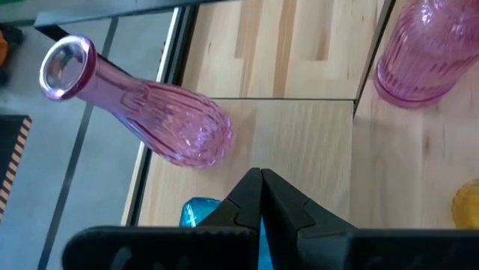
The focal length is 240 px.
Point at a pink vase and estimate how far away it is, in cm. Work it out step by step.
Position in the image: (178, 122)
Edges: (45, 57), (227, 149)
Apparent size = sqrt((227 - 45)^2 + (149 - 57)^2) = 204 px
Actual size ≈ 14.8 cm
Distance from the camera = focal length * actual size / apparent size = 240 * 14.8 / 204 = 17.4 cm
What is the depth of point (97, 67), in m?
0.118
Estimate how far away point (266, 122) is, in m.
0.227
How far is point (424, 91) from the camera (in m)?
0.203
